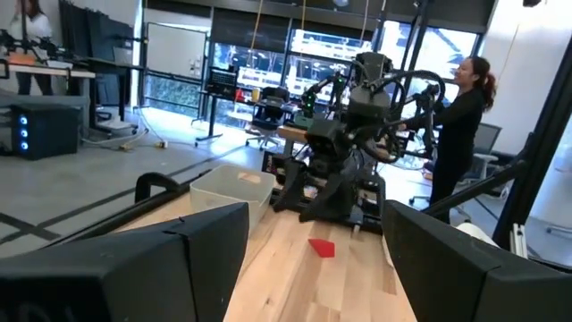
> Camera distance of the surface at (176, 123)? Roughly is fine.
It's roughly 5.08 meters from the lens.
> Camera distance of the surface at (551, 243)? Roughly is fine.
It's roughly 2.99 meters from the lens.
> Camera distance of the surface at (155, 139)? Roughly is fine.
It's roughly 4.17 meters from the lens.
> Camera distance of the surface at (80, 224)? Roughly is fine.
It's roughly 1.98 meters from the lens.
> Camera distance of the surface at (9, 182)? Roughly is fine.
It's roughly 2.34 meters from the lens.
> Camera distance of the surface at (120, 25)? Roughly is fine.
It's roughly 4.35 meters from the lens.
